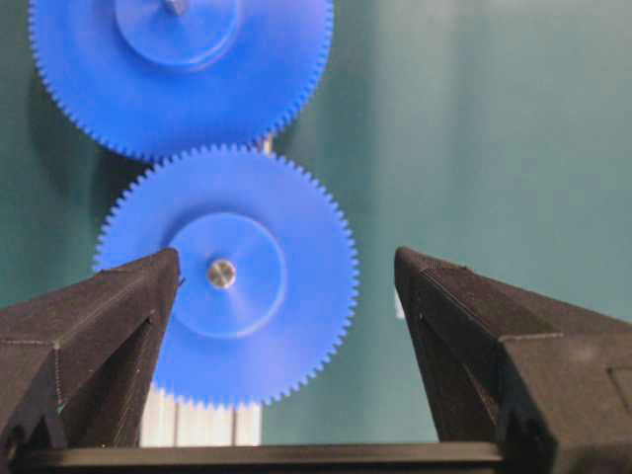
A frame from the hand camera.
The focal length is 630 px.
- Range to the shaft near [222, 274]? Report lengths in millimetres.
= 273
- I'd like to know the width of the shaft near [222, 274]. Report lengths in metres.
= 0.011
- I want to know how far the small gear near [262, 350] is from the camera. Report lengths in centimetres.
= 28.3
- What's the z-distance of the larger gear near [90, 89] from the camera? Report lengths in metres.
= 0.310
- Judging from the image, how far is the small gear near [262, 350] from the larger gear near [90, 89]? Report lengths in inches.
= 6.0
